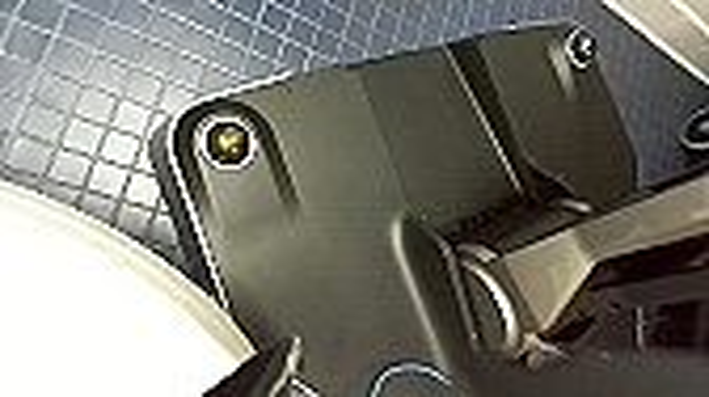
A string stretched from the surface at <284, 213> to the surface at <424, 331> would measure 0.201 m.
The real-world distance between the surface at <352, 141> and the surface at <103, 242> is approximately 0.276 m.
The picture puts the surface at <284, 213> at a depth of 0.391 m.
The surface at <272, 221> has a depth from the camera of 0.386 m.
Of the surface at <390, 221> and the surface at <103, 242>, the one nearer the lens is the surface at <103, 242>.
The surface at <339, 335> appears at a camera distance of 0.389 m.
